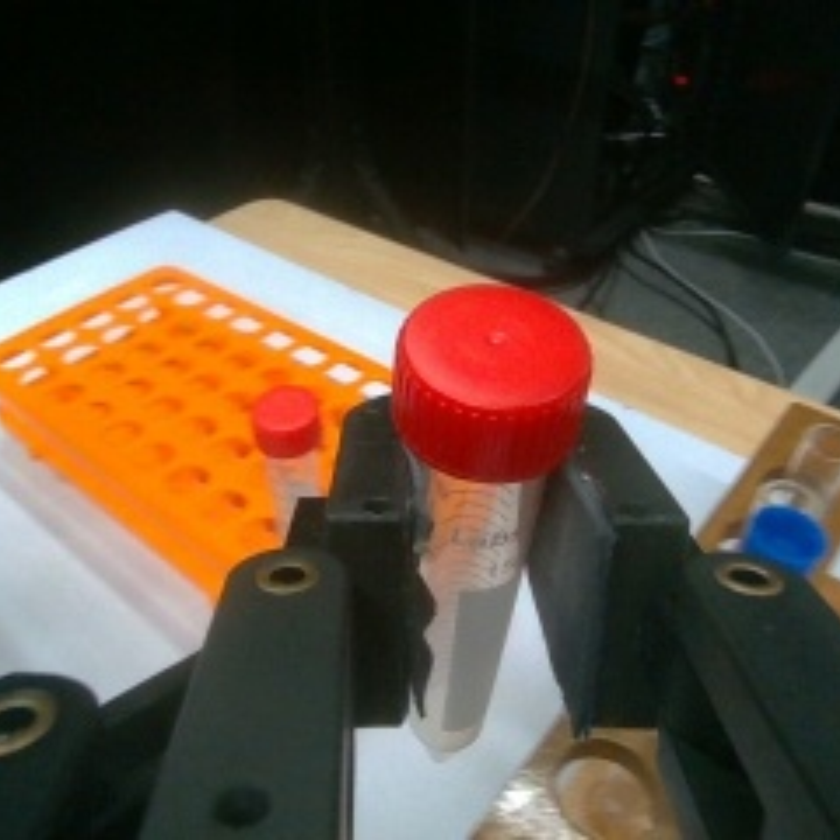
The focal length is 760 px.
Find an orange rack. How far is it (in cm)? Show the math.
Pixel: (127, 379)
Opposite edges: (91, 496), (247, 302)
Apparent size = √((247 − 91)² + (496 − 302)²) = 249 px
Actual size ≈ 12.6 cm
Distance from the camera = focal length × actual size / apparent size = 760 × 12.6 / 249 = 38.5 cm
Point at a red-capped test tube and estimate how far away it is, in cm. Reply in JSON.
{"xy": [495, 348], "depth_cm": 7.5}
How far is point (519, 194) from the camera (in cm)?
158.2
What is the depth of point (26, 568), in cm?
32.8
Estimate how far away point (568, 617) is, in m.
0.084
